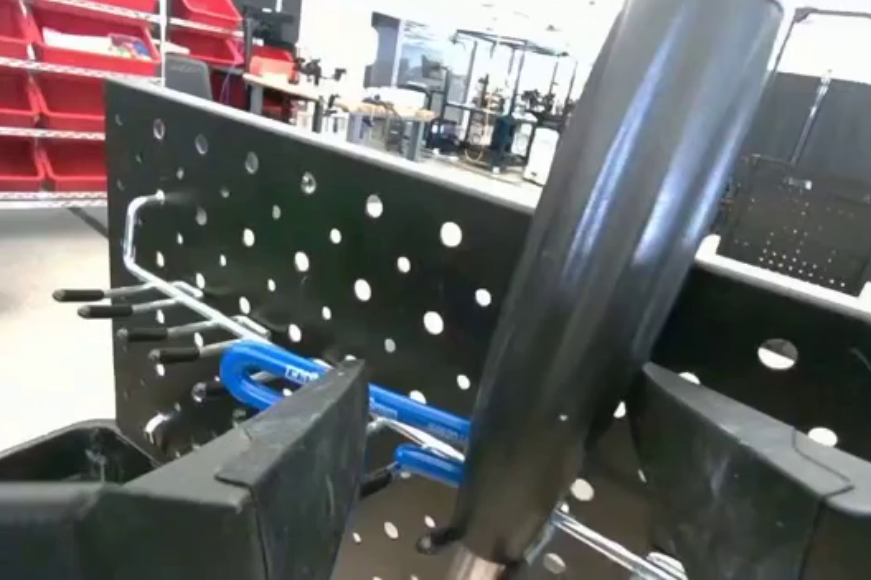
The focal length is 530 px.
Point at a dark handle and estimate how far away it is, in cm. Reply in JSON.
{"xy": [609, 269], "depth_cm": 8.8}
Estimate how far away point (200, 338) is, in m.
0.18
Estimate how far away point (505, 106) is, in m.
4.67
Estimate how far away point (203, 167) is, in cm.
18.4
